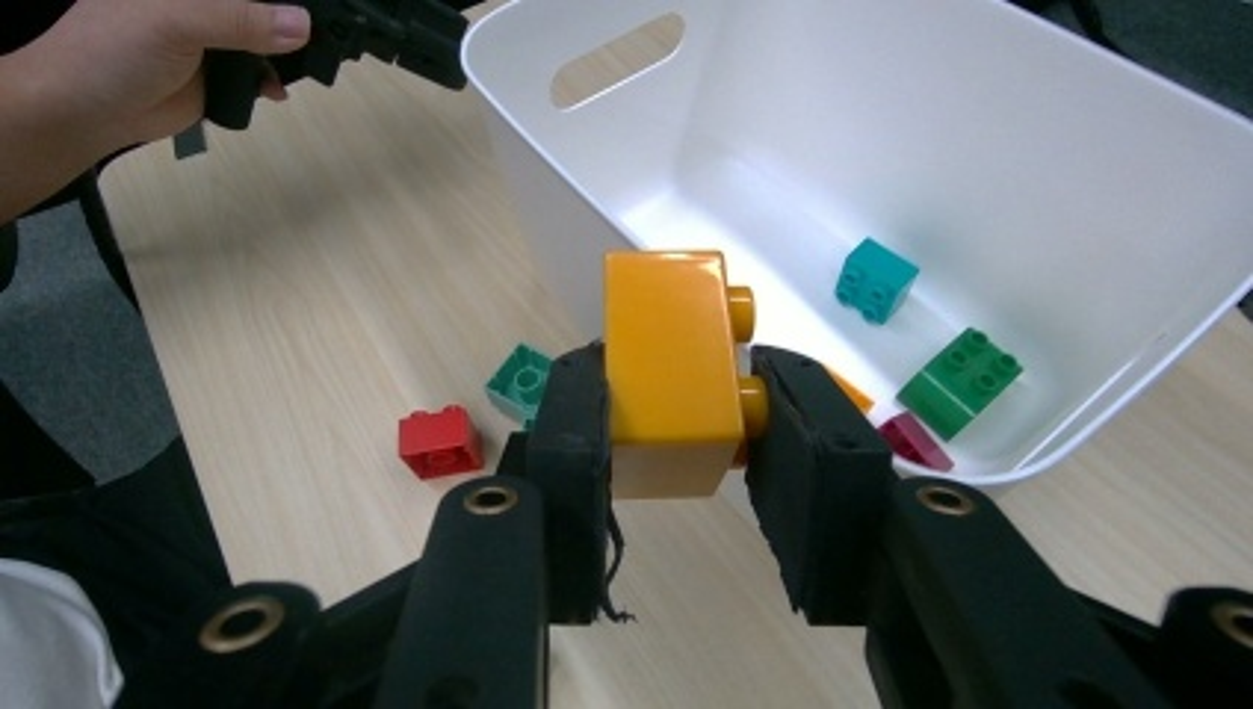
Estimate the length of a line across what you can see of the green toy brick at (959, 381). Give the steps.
Actual span: about 3.0 cm
Edges: (936, 358), (984, 406)
Span in the image = sqrt((984 - 936)^2 + (406 - 358)^2) = 68 px
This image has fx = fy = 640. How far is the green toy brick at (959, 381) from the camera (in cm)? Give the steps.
Distance = focal length * actual span / span in the image = 640 * 3.0 / 68 = 28.2 cm
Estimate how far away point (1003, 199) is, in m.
0.287
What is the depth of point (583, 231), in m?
0.226
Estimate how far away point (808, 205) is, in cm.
38.3
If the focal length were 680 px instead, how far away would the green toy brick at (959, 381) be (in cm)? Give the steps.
Distance = focal length * actual span / span in the image = 680 * 3.0 / 68 = 30.0 cm
